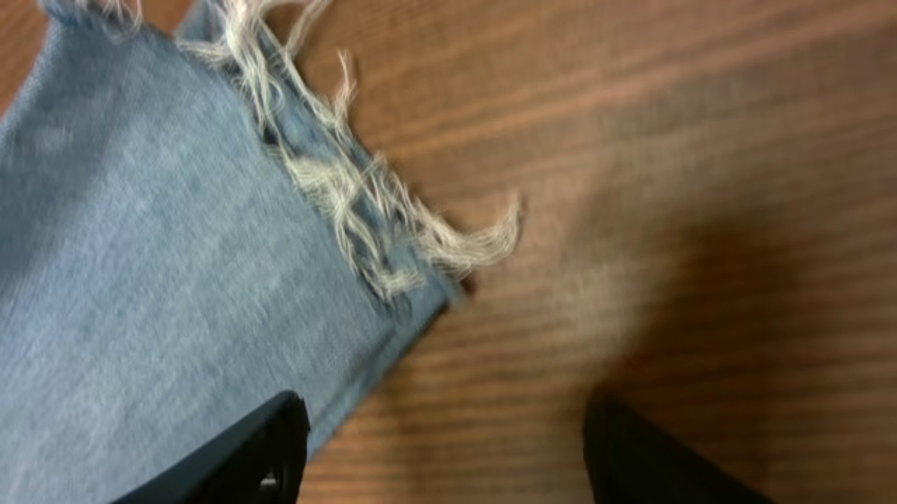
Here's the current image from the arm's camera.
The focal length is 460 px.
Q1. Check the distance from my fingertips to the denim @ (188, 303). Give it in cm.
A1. 10.5 cm, roughly.

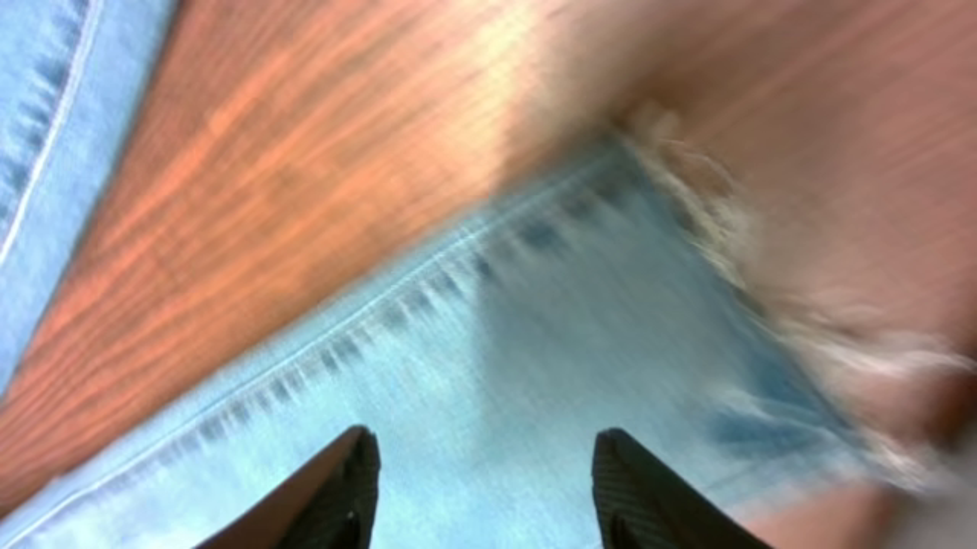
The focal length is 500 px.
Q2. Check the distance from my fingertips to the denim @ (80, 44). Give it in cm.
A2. 17.2 cm, roughly.

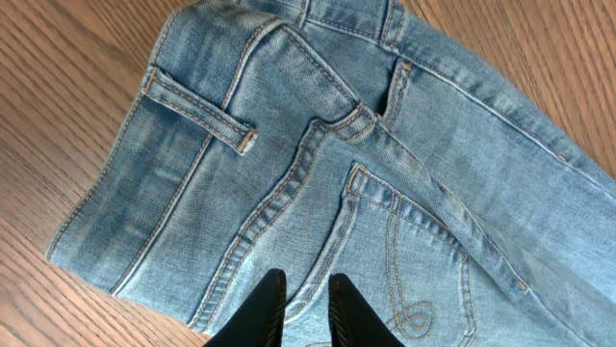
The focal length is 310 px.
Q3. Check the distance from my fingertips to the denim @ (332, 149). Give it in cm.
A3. 9.6 cm, roughly.

